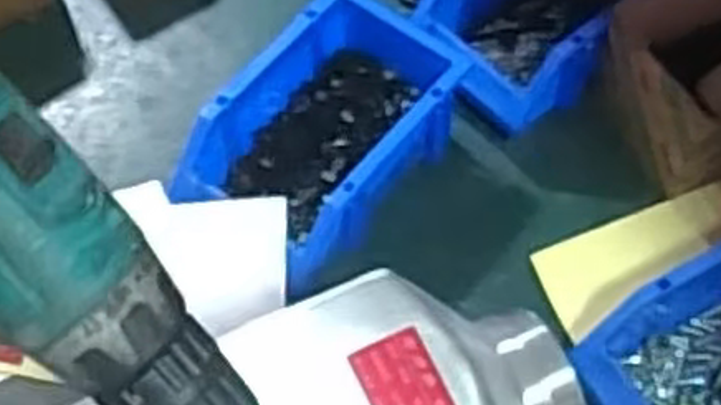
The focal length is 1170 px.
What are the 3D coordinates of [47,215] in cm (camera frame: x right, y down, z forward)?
(-8.8, 0.4, 33.1)

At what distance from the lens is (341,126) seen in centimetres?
79.0

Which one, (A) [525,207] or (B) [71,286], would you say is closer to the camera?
(B) [71,286]

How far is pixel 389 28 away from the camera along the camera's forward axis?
78.6 centimetres

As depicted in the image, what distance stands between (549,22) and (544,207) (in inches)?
5.97

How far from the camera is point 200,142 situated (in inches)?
29.24

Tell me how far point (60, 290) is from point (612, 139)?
1.757ft

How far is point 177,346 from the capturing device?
35.7cm

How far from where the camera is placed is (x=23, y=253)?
33.1 cm

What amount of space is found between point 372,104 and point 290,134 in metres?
0.060

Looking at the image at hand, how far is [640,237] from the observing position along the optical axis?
30.09 inches

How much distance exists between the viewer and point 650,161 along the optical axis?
0.778 meters

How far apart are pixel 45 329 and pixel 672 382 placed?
47.4 centimetres

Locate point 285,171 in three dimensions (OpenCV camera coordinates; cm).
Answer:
(-5.0, -2.1, 77.7)

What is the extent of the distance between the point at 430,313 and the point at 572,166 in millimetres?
302

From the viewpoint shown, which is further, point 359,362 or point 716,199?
point 716,199

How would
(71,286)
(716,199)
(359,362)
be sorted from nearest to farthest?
(71,286) → (359,362) → (716,199)

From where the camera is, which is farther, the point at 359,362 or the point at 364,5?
the point at 364,5

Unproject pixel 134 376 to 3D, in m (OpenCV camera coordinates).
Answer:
(-0.067, 0.052, 0.349)

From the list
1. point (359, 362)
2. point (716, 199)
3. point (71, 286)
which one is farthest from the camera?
point (716, 199)

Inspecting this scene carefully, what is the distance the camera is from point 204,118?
2.422ft

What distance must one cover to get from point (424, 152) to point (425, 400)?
1.017 feet

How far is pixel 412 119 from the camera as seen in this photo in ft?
2.408
